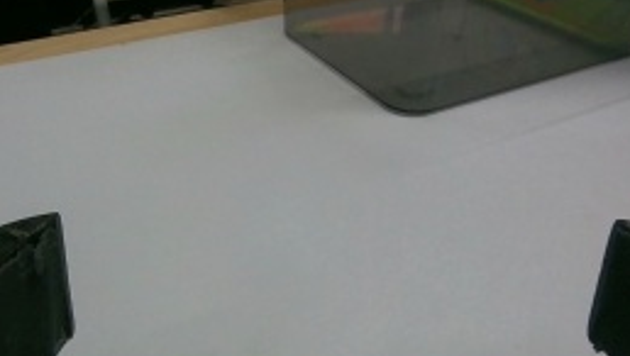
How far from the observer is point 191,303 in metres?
0.201

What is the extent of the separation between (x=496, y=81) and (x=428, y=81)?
56 millimetres

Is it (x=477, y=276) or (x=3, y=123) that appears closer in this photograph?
(x=477, y=276)

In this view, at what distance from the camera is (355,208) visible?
0.253m

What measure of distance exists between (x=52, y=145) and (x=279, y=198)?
136mm

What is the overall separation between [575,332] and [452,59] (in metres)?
0.169

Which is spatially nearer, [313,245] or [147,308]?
[147,308]

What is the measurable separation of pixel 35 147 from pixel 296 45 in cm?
20.3

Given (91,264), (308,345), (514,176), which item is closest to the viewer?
(308,345)

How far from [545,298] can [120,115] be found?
249 millimetres

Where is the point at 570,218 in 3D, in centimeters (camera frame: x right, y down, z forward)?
(11.8, 1.9, 25.2)

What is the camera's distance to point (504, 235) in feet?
0.789

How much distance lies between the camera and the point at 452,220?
24.8cm

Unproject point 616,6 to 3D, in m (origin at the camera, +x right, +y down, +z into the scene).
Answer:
(0.193, -0.110, 0.361)

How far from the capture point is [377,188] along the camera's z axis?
10.44 inches

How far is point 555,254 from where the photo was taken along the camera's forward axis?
0.231 m

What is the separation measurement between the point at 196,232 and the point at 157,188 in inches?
1.59

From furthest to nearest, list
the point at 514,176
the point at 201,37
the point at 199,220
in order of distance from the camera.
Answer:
the point at 201,37
the point at 514,176
the point at 199,220

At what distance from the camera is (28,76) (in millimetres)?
356

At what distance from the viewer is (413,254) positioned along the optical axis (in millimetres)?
229

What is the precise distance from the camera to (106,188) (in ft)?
0.846

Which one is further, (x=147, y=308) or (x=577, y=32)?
(x=577, y=32)

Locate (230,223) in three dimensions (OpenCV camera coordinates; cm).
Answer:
(-3.9, 2.1, 24.1)
